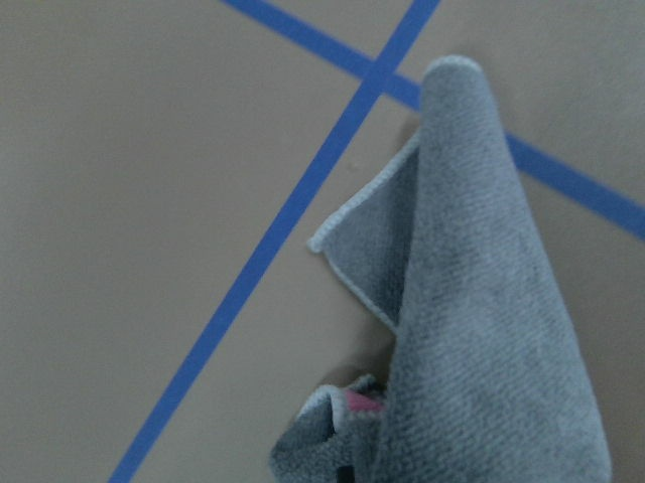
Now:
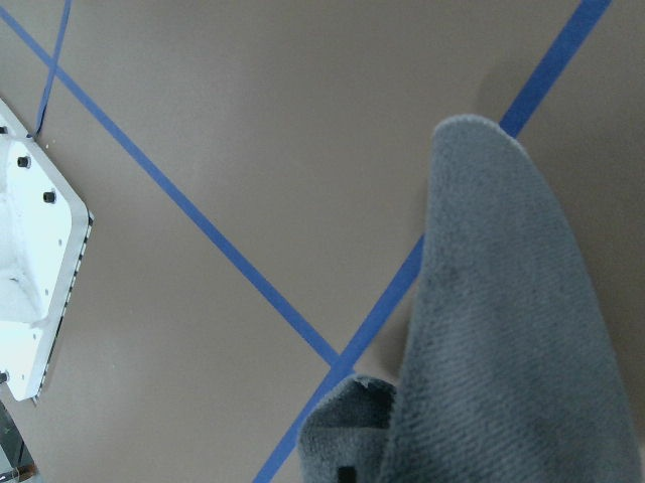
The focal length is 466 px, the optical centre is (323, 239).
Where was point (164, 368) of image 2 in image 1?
out of view
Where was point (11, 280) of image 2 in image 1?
out of view
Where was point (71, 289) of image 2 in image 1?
out of view
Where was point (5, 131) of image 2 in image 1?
out of view
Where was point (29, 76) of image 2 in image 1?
out of view
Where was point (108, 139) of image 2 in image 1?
out of view
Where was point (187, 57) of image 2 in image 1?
out of view
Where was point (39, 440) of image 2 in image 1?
out of view
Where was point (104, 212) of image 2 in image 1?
out of view
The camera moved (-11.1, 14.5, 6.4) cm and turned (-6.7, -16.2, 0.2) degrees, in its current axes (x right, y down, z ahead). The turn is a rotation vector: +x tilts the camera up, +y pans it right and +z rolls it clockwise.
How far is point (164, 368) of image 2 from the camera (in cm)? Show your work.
In image 1: out of view, so can't triangulate
Depth by eye ≈ 36.7 cm
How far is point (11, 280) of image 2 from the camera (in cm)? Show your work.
In image 1: out of view, so can't triangulate
Depth by eye ≈ 47.7 cm
